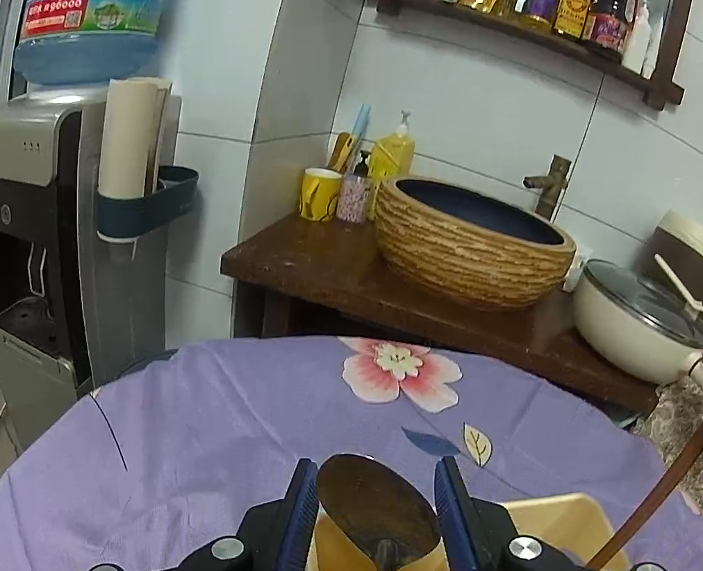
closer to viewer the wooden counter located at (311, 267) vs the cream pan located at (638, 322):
The cream pan
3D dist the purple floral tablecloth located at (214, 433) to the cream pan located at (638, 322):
0.605 m
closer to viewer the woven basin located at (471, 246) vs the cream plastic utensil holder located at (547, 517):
The cream plastic utensil holder
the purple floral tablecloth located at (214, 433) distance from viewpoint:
0.337 m
